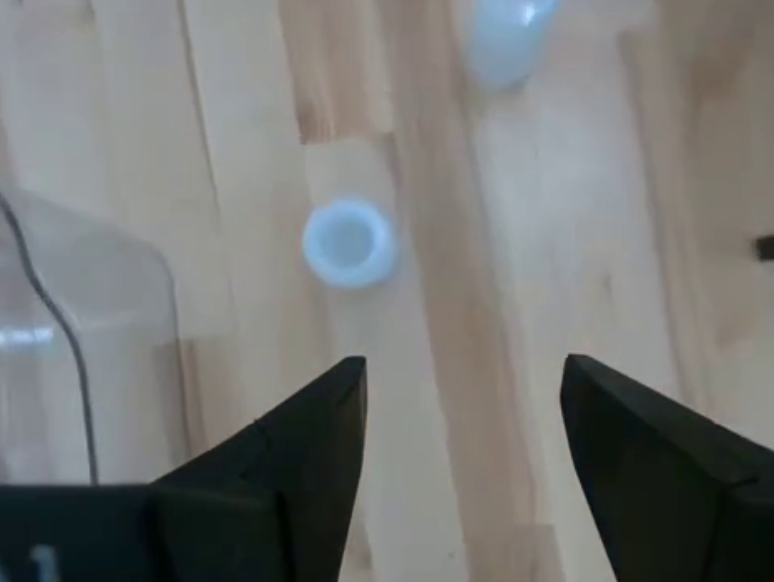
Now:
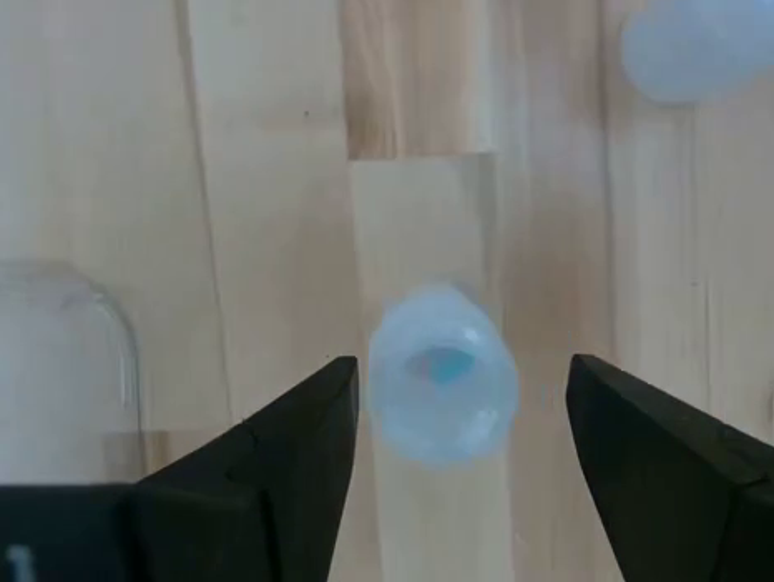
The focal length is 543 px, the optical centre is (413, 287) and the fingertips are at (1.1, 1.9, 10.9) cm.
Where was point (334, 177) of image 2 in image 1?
[293, 157]
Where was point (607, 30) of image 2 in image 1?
[456, 43]
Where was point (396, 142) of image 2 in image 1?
[329, 128]
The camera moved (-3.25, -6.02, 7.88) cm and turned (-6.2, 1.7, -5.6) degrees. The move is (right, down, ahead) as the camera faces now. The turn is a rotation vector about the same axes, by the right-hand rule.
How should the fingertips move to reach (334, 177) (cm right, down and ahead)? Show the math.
Same point in image 1: (293, 157)
Lens distortion: small
With the camera's turn undone = (293, 157) rotated by (6.2, -1.7, 5.6) degrees = (288, 79)
Parallax in y = 79 - 177 = -98 px
Pixels from centre = 79 - 287 = -208 px
Depth = (focal length * move down - pixels from centre * move ahead) / parallax = (543 * (-6.02) - (-208) * 7.88) / (-98) = (-3268.86 - (-1639.04)) / (-98) = -1629.82 / (-98) = 16.6 cm
Right of the camera = (x - centre x) * depth / focal length = (334 - 413) * 16.6 / 543 = -2.4 cm
Down from the camera = (y - centre y) * depth / focal length = (177 - 287) * 16.6 / 543 = -3.4 cm
Offset = (right, down, depth) - fingertips = (-2.4, -3.4, 16.6) - (1.1, 1.9, 10.9) = (-3.5, -5.3, 5.7) cm
Between the fingers? no
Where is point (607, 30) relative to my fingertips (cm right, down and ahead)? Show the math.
Same point in image 1: (456, 43)
Lens distortion: small
With the camera's turn undone = (456, 43) rotated by (6.2, -1.7, 5.6) degrees = (470, -26)
Parallax in x = 470 - 607 = -137 px
Pixels from centre = 470 - 413 = 57 px
Depth = (focal length * move right - pixels from centre * move ahead) / parallax = (543 * (-3.25) - 57 * 7.88) / (-137) = (-1764.75 - 449.16) / (-137) = -2213.91 / (-137) = 16.2 cm
Right of the camera = (x - centre x) * depth / focal length = (607 - 413) * 16.2 / 543 = 5.8 cm
Down from the camera = (y - centre y) * depth / focal length = (30 - 287) * 16.2 / 543 = -7.7 cm
Offset = (right, down, depth) - fingertips = (5.8, -7.7, 16.2) - (1.1, 1.9, 10.9) = (4.7, -9.6, 5.3) cm
Between the fingers? no
